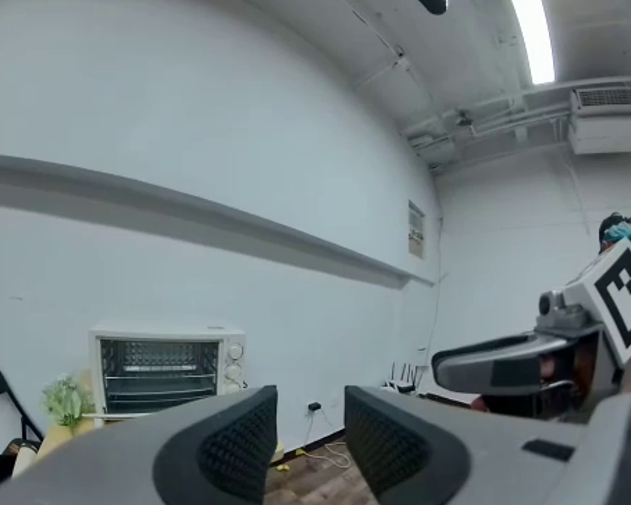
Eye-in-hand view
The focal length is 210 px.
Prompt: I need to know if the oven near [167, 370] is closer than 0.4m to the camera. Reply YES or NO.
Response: NO.

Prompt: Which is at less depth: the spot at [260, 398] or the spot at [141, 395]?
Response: The spot at [260, 398].

